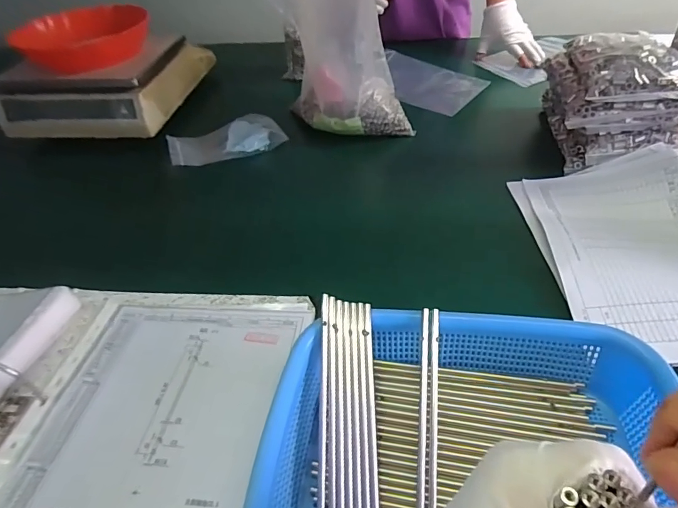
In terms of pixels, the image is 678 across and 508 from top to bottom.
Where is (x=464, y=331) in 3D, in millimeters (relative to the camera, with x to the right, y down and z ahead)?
(106, 64, 354)

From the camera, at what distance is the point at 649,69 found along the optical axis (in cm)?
48.6

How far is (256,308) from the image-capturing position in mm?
472

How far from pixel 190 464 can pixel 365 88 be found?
21.62 inches

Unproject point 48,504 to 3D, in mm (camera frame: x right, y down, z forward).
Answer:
(-215, 186, 352)

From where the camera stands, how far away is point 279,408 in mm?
322

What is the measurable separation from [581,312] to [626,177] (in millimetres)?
233

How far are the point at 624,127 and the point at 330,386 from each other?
500mm

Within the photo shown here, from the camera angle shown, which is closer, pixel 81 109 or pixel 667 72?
pixel 667 72

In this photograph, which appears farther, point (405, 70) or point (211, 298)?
point (405, 70)

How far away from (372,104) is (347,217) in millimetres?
309

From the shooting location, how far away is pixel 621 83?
0.490 m

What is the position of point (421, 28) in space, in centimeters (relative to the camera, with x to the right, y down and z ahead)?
(18.2, -49.9, 91.1)

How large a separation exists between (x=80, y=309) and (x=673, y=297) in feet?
2.002

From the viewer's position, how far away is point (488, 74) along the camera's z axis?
0.819 m

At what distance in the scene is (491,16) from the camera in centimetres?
81.6

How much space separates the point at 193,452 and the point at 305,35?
577 millimetres

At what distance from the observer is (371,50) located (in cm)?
66.6

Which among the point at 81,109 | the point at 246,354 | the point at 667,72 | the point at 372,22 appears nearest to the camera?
the point at 246,354

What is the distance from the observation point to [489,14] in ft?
2.681

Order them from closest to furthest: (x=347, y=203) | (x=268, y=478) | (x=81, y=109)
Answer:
(x=268, y=478), (x=81, y=109), (x=347, y=203)

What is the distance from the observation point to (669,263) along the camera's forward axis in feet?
1.446

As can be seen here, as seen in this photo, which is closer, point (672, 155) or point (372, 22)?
point (672, 155)
